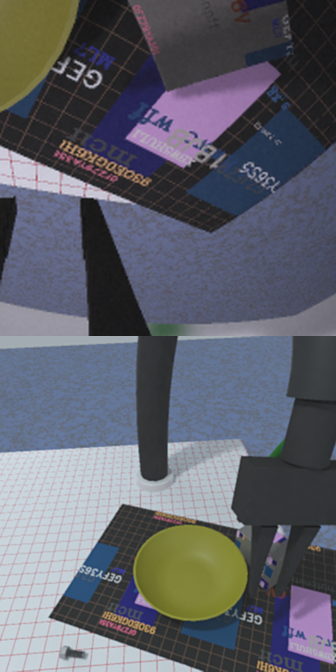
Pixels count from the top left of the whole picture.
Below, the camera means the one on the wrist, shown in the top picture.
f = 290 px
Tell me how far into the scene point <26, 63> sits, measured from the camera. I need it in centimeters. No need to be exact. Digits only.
13
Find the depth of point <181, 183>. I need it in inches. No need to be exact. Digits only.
10
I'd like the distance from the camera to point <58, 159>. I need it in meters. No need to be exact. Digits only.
0.23
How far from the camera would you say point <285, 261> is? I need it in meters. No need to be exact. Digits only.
2.59
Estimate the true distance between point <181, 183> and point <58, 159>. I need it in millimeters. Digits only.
111
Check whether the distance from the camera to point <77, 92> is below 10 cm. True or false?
False
